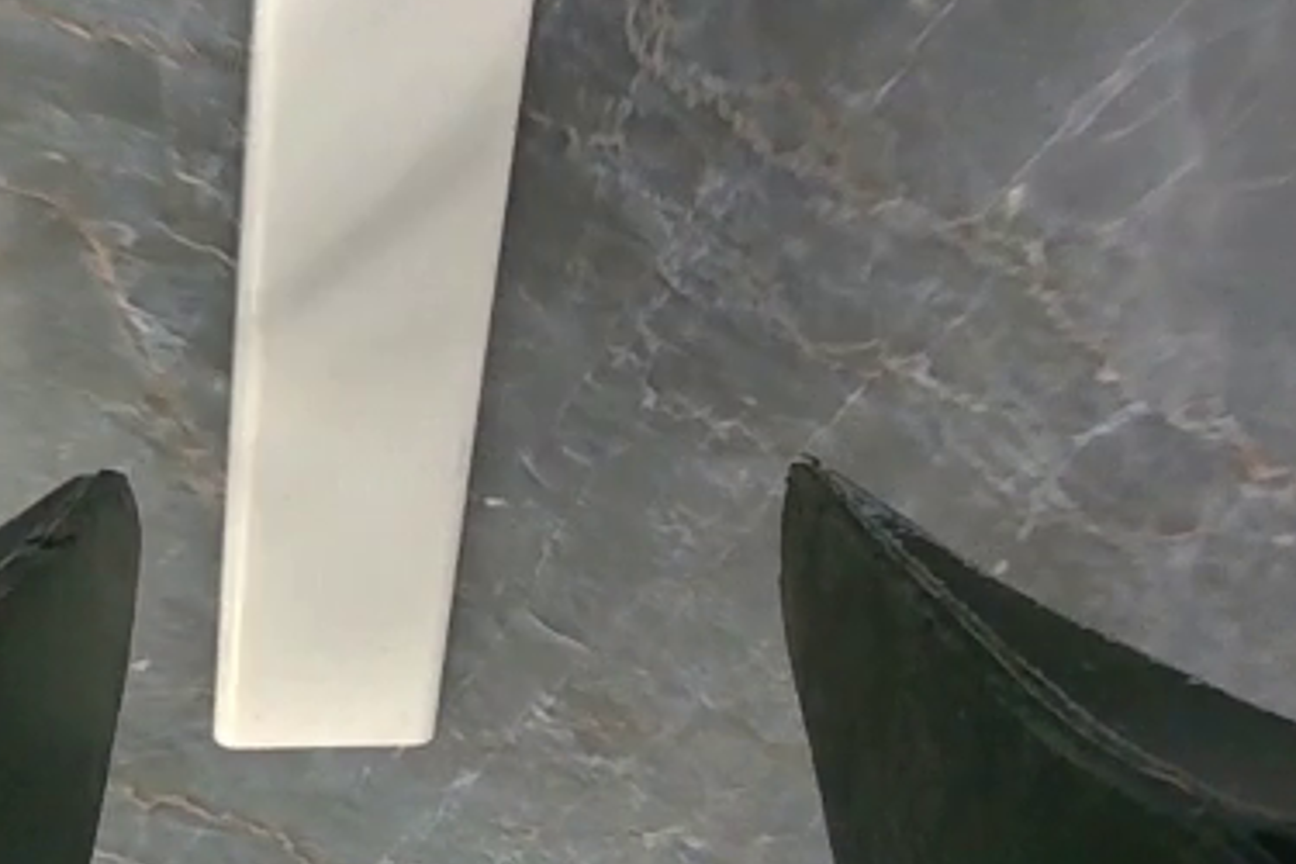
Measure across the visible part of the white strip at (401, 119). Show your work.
Actual span: about 2.8 cm
Opposite edges: (250, 110), (512, 127)
Apparent span = sqrt((512 - 250)^2 + (127 - 110)^2) = 263 px
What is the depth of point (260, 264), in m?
0.17
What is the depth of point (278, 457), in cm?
17.8
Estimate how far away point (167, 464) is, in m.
0.18
